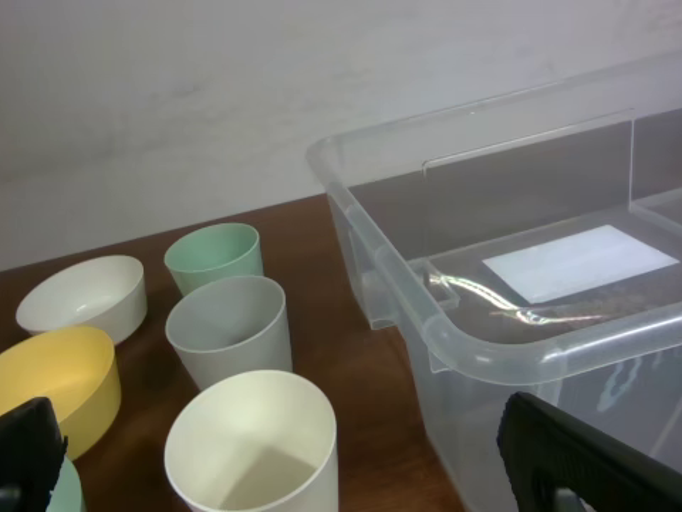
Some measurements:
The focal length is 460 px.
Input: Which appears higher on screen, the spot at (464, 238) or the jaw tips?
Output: the spot at (464, 238)
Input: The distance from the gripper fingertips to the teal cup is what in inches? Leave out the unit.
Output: 12.3
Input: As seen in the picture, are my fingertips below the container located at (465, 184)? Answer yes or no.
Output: yes
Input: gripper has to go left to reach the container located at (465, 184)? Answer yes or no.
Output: no
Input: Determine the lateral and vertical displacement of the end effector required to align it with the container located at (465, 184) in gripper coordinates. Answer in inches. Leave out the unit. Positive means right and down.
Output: [6.2, 1.9]
